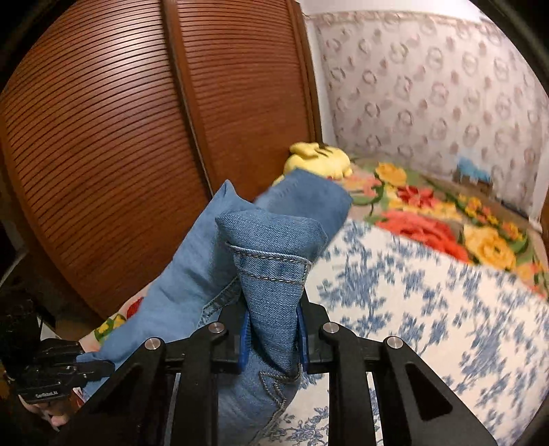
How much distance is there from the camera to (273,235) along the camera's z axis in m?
0.090

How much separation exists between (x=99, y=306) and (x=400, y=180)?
147.5 centimetres

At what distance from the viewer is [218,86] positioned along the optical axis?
0.575m

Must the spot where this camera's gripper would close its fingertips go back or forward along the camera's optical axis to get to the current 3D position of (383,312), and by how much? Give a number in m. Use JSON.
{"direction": "forward", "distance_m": 0.103}

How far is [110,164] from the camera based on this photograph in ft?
1.471

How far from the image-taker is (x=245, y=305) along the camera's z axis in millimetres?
97

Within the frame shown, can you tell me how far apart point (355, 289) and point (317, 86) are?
2.000 m

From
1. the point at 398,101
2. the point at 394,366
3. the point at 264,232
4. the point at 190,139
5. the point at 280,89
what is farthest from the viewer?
the point at 398,101

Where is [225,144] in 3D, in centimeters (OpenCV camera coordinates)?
(-16.5, -31.4, 68.6)

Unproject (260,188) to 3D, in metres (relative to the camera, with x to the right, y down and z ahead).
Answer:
(-0.052, -0.190, 0.872)

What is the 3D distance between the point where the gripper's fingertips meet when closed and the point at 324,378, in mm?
139

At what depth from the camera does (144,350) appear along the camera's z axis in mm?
63

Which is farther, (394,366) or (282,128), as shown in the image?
(282,128)

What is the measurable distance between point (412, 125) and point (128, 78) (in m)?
1.842

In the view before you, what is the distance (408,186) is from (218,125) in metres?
0.955

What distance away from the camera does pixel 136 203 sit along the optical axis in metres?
0.549

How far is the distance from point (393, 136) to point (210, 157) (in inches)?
62.05

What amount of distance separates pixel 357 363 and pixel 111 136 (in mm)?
681

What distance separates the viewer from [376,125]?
1500 mm

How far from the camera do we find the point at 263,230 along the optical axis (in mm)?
91

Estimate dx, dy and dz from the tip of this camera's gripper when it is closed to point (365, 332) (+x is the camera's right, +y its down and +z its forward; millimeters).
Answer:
(109, 80, 88)

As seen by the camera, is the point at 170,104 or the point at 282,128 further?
the point at 282,128

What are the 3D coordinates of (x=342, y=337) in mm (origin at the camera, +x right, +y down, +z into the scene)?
(27, 40, 73)

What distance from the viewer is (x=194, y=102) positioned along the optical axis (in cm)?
54.2

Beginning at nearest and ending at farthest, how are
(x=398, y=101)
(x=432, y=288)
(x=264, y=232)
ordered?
(x=264, y=232) → (x=432, y=288) → (x=398, y=101)

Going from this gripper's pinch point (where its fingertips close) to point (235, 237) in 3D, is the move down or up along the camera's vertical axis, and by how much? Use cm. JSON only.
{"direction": "up", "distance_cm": 3.5}

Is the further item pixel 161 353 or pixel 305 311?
pixel 305 311
